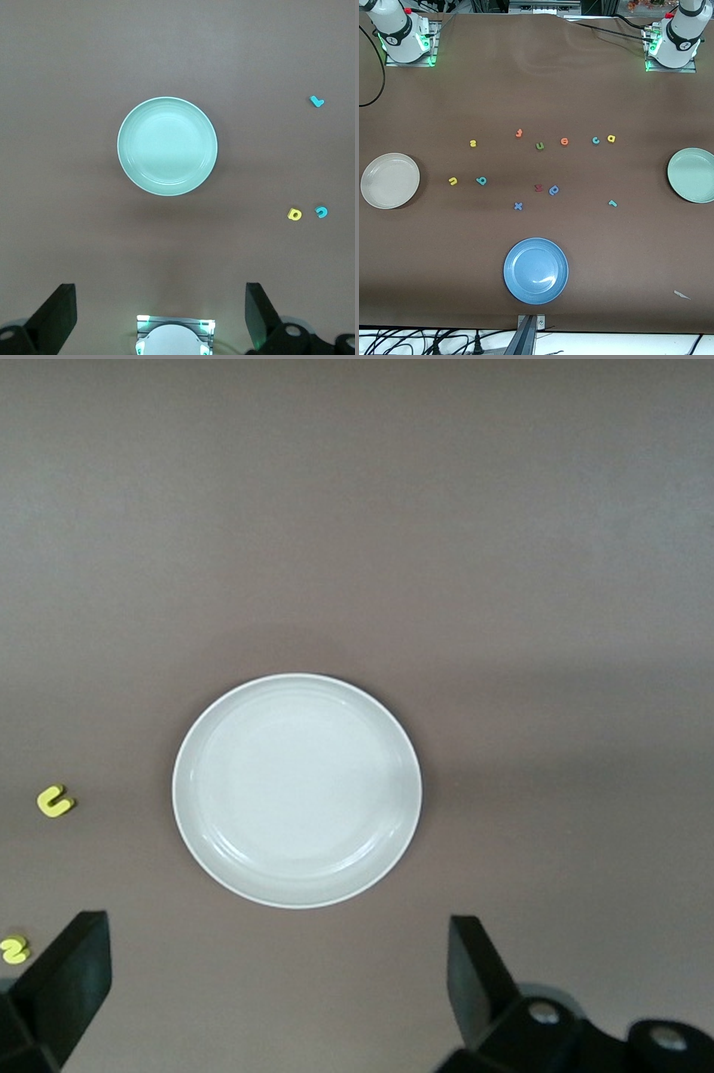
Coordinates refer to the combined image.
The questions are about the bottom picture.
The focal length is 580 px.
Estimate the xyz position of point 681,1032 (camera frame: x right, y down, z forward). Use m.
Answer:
(0.054, 0.053, 0.099)

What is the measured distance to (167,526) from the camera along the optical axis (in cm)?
42.8

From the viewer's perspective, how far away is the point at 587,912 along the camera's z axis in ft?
1.700

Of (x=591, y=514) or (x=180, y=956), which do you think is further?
(x=180, y=956)

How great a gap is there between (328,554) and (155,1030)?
46.0 centimetres

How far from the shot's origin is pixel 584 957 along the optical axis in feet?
1.730

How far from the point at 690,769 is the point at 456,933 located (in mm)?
435

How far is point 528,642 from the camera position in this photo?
46.3cm

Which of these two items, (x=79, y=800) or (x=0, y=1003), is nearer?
(x=0, y=1003)

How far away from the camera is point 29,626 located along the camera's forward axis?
0.438m

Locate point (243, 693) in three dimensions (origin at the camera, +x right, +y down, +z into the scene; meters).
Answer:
(-0.088, -0.018, 0.441)

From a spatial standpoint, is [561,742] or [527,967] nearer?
[561,742]

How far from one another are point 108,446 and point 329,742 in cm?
27.9

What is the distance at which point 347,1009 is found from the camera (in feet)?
1.736

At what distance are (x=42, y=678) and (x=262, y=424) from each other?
0.261 m

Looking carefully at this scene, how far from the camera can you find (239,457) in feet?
1.380

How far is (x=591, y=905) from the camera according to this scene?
20.34 inches
